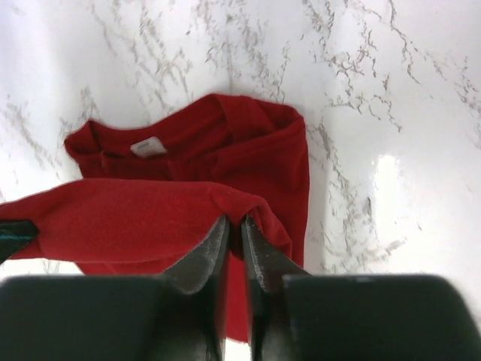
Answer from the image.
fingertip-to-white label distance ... 14.7 cm
